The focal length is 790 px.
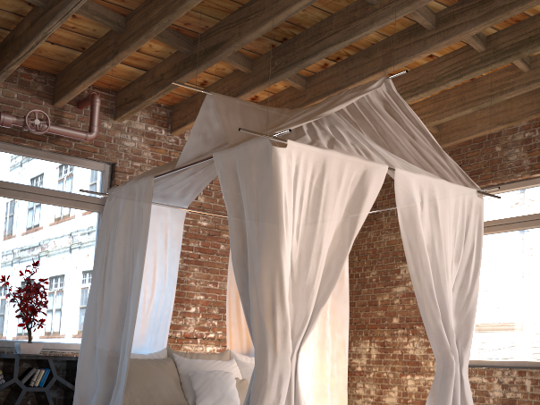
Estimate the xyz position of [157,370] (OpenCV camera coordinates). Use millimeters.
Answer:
(-842, 1272, 5989)

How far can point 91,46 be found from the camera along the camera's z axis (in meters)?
6.88

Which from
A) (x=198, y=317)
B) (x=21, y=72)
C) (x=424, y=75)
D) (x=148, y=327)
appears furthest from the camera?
(x=198, y=317)

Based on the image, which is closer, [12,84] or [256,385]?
[256,385]

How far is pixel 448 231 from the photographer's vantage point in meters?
5.15

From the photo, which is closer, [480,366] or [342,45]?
[342,45]

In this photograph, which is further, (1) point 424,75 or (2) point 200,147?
(1) point 424,75

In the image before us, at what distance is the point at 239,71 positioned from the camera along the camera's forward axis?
23.6 ft

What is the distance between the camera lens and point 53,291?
7328mm

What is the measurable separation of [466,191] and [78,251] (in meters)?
3.84

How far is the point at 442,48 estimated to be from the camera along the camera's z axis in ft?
19.8

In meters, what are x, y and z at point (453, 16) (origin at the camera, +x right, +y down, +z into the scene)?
(1.36, -1.37, 5.88)

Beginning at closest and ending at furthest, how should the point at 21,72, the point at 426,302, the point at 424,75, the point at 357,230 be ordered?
the point at 357,230
the point at 426,302
the point at 424,75
the point at 21,72

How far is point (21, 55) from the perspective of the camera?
6.48 m

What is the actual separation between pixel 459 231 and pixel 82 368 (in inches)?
116

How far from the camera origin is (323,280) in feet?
15.1

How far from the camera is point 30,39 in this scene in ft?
20.5

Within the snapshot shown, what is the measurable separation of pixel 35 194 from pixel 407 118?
146 inches

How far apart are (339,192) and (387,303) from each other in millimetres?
4174

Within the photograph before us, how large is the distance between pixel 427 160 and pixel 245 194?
1534 millimetres

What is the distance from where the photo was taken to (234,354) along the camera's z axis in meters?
6.69

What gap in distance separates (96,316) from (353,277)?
3897 mm

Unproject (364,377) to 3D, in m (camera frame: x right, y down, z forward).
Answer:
(1.06, 1.97, 8.68)
